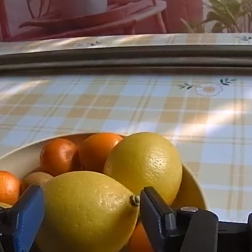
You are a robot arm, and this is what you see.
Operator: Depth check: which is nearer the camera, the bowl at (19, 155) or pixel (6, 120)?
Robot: It looks like the bowl at (19, 155) is nearer.
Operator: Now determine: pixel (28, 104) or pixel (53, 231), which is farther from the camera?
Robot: The more distant is pixel (28, 104).
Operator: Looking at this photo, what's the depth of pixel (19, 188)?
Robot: Its depth is about 24.5 centimeters.
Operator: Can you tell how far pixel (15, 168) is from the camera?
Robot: 27.7 centimeters, roughly.
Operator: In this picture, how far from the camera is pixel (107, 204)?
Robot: Looks like 13.3 centimeters.
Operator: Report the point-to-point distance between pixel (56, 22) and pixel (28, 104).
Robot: The distance is about 42.0 centimeters.
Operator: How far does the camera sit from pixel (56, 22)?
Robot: Looks like 75.8 centimeters.
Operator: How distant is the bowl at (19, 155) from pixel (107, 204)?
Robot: Close to 17.1 centimeters.
